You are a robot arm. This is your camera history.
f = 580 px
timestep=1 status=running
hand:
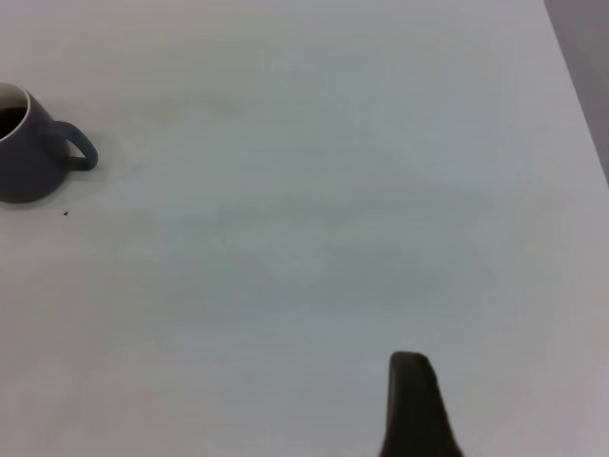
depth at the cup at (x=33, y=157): 0.516 metres
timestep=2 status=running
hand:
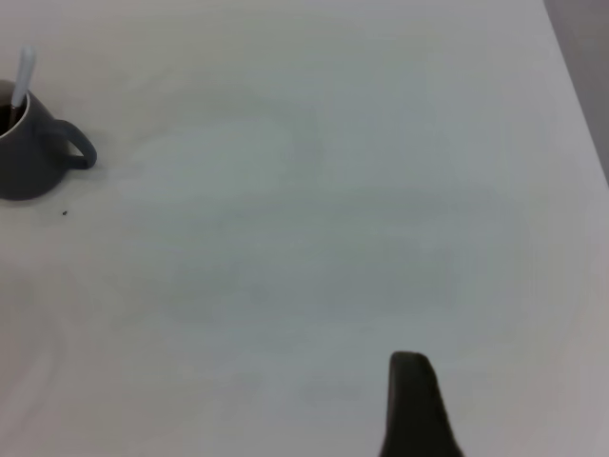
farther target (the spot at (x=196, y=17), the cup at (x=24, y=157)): The spot at (x=196, y=17)
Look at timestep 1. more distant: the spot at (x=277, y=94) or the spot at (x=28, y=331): The spot at (x=277, y=94)
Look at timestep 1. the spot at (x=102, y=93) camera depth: 0.628 metres
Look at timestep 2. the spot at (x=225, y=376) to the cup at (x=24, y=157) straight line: 0.258 metres
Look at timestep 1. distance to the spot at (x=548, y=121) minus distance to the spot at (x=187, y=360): 0.115 metres
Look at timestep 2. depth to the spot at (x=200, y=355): 0.482 metres
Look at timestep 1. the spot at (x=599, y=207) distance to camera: 0.544 metres
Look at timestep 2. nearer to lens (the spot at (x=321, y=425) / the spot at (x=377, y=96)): The spot at (x=321, y=425)
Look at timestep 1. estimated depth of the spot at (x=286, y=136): 0.594 metres
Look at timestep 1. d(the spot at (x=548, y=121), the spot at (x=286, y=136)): 0.267 metres
